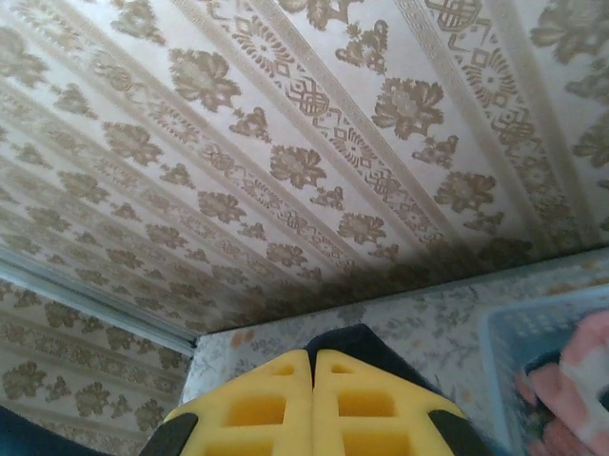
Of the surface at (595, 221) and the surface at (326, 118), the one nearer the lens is the surface at (326, 118).
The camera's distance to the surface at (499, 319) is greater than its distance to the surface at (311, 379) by 33.5cm.
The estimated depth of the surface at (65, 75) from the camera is 36.9cm.
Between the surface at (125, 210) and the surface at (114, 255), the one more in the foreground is the surface at (125, 210).
